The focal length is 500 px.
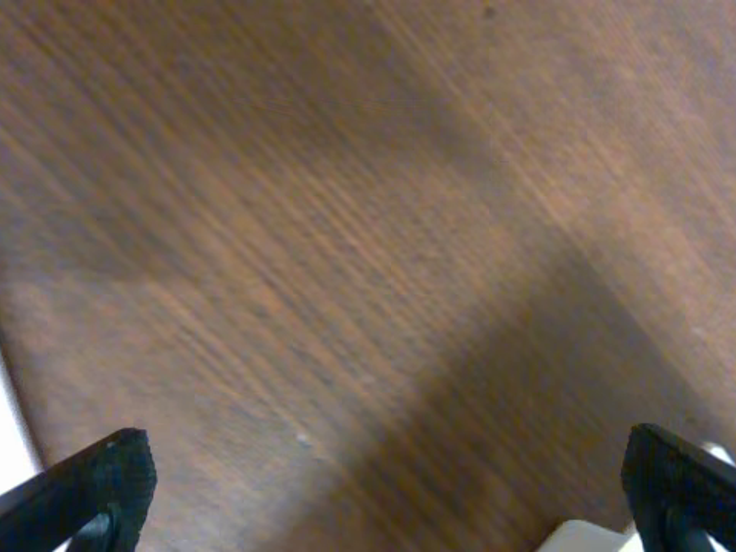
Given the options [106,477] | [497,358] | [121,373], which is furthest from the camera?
[497,358]

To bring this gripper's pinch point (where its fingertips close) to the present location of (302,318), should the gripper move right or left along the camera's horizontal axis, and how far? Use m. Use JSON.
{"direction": "left", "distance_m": 0.022}

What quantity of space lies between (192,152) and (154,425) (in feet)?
0.243

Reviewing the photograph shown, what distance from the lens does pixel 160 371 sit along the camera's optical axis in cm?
13.5

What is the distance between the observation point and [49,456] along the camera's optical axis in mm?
130

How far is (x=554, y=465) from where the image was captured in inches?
6.22

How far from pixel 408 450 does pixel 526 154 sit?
99 mm

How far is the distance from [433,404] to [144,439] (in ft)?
0.271

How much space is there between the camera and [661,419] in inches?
6.53

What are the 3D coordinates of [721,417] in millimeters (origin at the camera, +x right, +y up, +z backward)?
(127, -51, -171)

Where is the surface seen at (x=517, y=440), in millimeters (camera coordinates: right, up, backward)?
(48, -52, -156)

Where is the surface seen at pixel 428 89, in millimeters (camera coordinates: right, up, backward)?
(18, 56, -150)

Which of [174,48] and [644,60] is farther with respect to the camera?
[644,60]

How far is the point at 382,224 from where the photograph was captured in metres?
0.147

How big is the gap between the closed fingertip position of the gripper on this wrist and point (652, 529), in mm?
48

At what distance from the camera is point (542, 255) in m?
0.157

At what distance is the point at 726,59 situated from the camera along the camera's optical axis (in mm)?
172

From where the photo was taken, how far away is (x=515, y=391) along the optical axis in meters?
0.156

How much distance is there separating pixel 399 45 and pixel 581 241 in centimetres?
8.5

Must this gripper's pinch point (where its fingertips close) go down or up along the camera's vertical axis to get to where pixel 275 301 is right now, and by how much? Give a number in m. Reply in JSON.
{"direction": "up", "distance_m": 0.027}

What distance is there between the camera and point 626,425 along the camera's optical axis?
163 mm

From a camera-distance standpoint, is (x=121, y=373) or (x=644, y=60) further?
(x=644, y=60)

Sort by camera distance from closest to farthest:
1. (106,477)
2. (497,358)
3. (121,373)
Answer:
(106,477) < (121,373) < (497,358)

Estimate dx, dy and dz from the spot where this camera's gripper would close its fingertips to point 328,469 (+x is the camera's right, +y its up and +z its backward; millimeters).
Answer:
(-15, -22, -49)

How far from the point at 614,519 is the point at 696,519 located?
106mm

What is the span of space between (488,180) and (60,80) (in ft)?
0.394

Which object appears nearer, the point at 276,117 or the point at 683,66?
the point at 276,117
